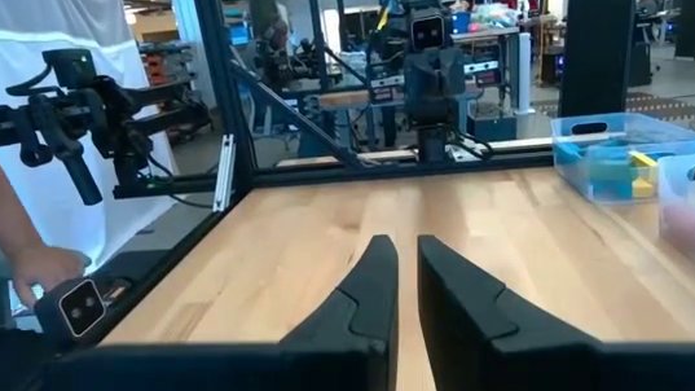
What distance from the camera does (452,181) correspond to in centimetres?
71.1

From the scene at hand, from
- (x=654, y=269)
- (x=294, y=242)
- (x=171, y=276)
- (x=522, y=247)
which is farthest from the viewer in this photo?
(x=294, y=242)

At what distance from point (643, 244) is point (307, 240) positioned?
396 millimetres

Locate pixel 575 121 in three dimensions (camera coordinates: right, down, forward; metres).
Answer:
(0.374, -0.122, 0.672)

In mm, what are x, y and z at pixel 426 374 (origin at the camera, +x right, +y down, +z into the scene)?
(60, 135, 316)

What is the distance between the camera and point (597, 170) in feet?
1.80

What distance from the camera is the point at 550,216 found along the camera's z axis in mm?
537

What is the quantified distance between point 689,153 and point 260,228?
22.67 inches

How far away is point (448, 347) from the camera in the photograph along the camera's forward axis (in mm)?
79

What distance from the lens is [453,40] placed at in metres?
0.58

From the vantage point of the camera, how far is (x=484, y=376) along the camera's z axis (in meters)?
0.06

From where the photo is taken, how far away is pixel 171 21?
4.62 meters

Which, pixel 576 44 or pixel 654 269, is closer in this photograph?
pixel 654 269

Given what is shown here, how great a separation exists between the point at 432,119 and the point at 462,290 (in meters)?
0.68

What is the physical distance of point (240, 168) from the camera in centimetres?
78.9

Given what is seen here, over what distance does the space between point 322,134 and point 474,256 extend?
0.39 metres

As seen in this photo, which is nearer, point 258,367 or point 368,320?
point 258,367

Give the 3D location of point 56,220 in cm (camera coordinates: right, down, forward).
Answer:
(-162.9, 14.1, 239.8)

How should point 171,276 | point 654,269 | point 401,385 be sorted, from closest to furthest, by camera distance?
1. point 401,385
2. point 654,269
3. point 171,276

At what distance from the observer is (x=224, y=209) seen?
715 mm

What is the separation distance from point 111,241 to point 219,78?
2.45 m

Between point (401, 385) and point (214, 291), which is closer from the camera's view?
point (401, 385)

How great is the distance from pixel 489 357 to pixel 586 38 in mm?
3697
